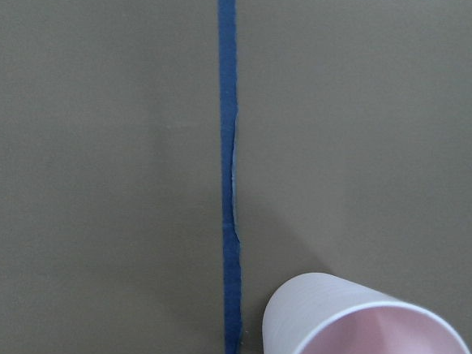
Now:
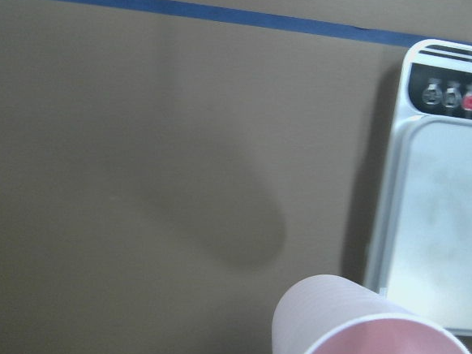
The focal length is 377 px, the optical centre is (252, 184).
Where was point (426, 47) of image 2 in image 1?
out of view
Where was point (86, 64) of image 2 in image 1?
[425, 62]
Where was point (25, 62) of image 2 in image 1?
[358, 67]
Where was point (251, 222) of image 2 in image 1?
out of view
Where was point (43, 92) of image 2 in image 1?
[381, 101]
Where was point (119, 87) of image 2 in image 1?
[463, 85]
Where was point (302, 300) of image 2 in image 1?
moved
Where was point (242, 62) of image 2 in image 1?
out of view
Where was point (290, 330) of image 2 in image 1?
moved
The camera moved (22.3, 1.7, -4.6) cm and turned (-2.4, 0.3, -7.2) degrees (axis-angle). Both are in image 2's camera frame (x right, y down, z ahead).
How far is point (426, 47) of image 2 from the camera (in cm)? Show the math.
Match in image 1: out of view, so can't triangulate
Depth by eye ≈ 26.4 cm
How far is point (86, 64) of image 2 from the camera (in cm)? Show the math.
Match in image 1: (425, 62)
Lens distortion: small
Without the rotation = (425, 62) rotated by (2.4, -0.3, 7.2) degrees = (440, 68)
Shift in x = 440 - 86 = 354 px
Pixels from centre = 440 - 252 = 188 px
Depth = (focal length · move right - pixels from centre · move ahead) / shift = (377 · 22.3 - 188 · (-4.6)) / 354 = (8407.1 - (-864.8)) / 354 = 9271.9 / 354 = 26.2 cm
